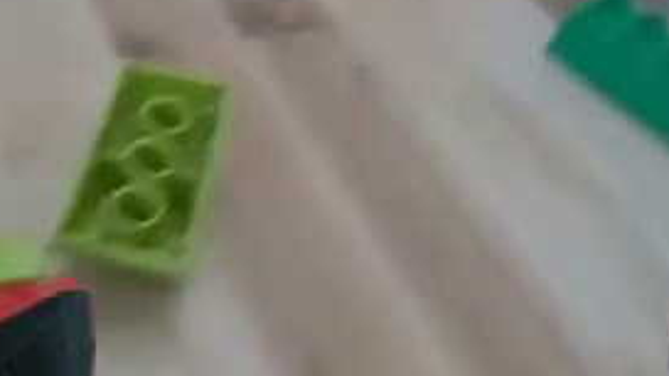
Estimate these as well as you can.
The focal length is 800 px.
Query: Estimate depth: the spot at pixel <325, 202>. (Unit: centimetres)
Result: Somewhere near 23.5 centimetres.
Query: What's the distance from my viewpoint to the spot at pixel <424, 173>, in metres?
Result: 0.252 metres from the camera.
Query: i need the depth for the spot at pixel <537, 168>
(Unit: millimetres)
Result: About 267 millimetres.
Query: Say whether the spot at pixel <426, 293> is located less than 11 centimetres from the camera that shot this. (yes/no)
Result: No.
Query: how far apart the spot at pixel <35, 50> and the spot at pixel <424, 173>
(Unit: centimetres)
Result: Just about 12.7 centimetres.
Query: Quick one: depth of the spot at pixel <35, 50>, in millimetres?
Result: 246 millimetres, roughly.
